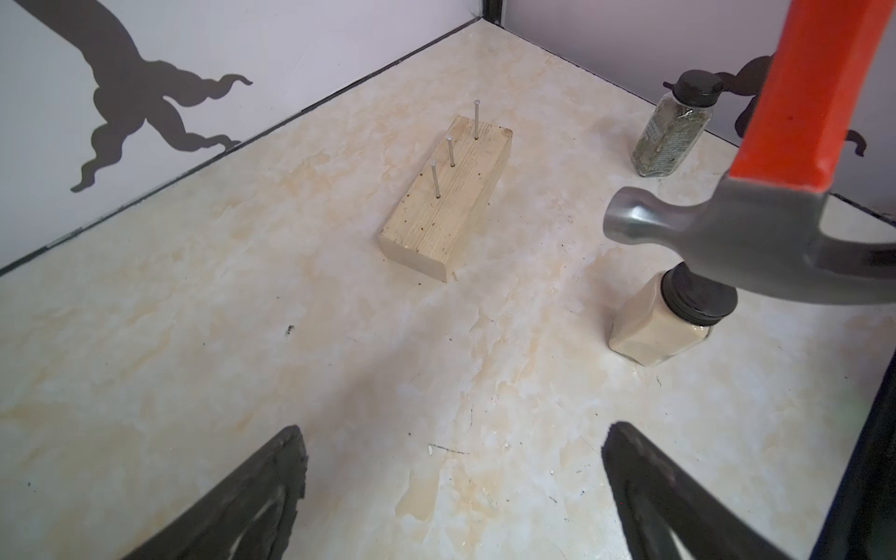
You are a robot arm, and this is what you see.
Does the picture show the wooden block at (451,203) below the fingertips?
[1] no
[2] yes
1
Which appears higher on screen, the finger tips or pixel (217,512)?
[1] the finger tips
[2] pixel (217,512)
1
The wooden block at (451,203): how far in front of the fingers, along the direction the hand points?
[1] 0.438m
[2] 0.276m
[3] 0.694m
2
